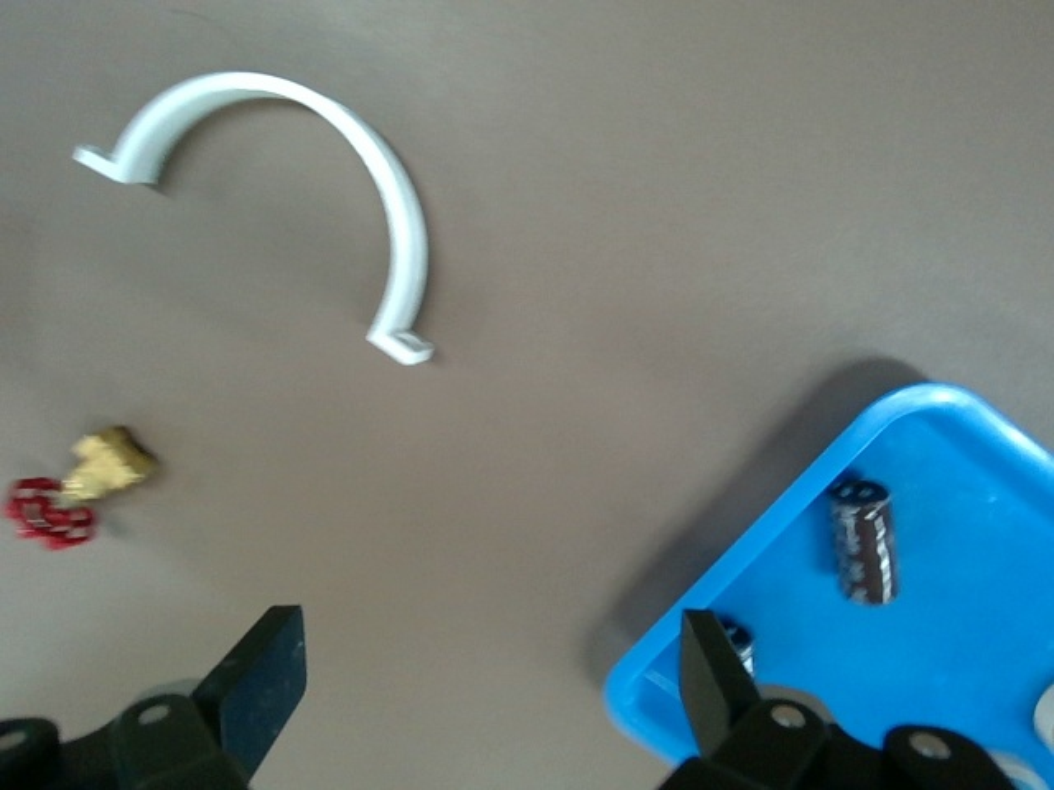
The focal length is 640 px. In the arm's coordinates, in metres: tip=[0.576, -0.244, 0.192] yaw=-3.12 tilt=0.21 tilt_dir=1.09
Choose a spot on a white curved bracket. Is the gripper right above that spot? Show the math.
White curved bracket: at (173, 111)
Spot straight below the gripper: (548, 418)
Gap right in the picture ≈ -0.178 m
Gap up in the picture ≈ 0.163 m
Picture right, in the arm's axes = (cos(yaw), sin(yaw)) = (cos(-3.12), sin(-3.12)) = (-1.000, -0.022)
Picture up, in the arm's axes = (-sin(yaw), cos(yaw)) = (0.022, -1.000)
Move = gap right × picture right + gap up × picture up = -0.178 × (-1.000, -0.022) + 0.163 × (0.022, -1.000) = (0.182, -0.159) m
Goal = tip + move = (0.576, -0.244) + (0.182, -0.159) = (0.758, -0.403) m
Length of the move = √(0.182² + (-0.159)²) = 0.242 m
Lined up (within 0.02 m)? 0.242 ≥ 0.02, so no
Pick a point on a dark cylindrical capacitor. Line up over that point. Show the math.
Dark cylindrical capacitor: at (862, 517)
Spot straight below the gripper: (548, 418)
Gap right in the picture ≈ 0.160 m
Gap up in the picture ≈ -0.041 m
Picture right, in the arm's axes = (cos(yaw), sin(yaw)) = (cos(-3.12), sin(-3.12)) = (-1.000, -0.022)
Picture up, in the arm's axes = (-sin(yaw), cos(yaw)) = (0.022, -1.000)
Move = gap right × picture right + gap up × picture up = 0.160 × (-1.000, -0.022) + (-0.041) × (0.022, -1.000) = (-0.161, 0.037) m
Goal = tip + move = (0.576, -0.244) + (-0.161, 0.037) = (0.415, -0.207) m
Length of the move = √((-0.161)² + 0.037²) = 0.165 m
Already lined up (within 0.02 m)? 0.165 ≥ 0.02, so no
